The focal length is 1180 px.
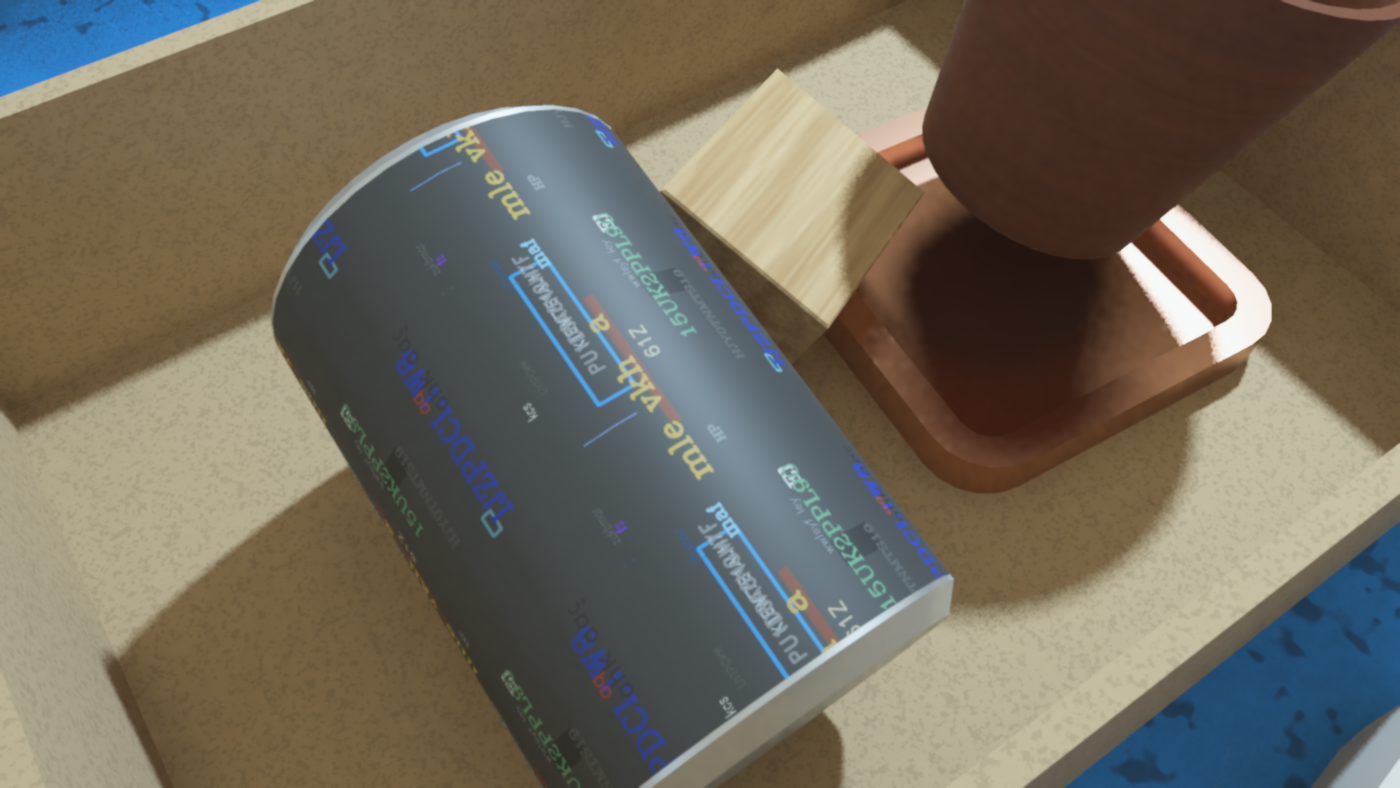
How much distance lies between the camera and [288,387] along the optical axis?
0.271 m

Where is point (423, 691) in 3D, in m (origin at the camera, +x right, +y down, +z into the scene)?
(-0.054, 0.058, 0.232)

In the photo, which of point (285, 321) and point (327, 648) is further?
point (327, 648)

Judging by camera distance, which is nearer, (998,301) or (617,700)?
(617,700)

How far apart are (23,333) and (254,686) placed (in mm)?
93

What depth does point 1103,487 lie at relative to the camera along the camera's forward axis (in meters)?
0.261

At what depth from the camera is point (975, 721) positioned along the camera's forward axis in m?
0.231

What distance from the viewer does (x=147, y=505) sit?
0.253 meters

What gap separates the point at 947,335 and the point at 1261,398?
74 mm

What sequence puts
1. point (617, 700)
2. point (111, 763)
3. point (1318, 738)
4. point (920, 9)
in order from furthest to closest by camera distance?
1. point (920, 9)
2. point (1318, 738)
3. point (111, 763)
4. point (617, 700)

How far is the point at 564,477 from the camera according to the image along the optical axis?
170 millimetres

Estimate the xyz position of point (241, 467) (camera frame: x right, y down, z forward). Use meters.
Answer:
(-0.100, 0.016, 0.259)

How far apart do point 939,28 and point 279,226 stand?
195 mm

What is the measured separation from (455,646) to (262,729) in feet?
0.128

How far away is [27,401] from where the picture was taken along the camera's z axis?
0.873 ft

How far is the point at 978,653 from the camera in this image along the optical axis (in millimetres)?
239

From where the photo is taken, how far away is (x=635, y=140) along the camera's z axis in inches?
12.48
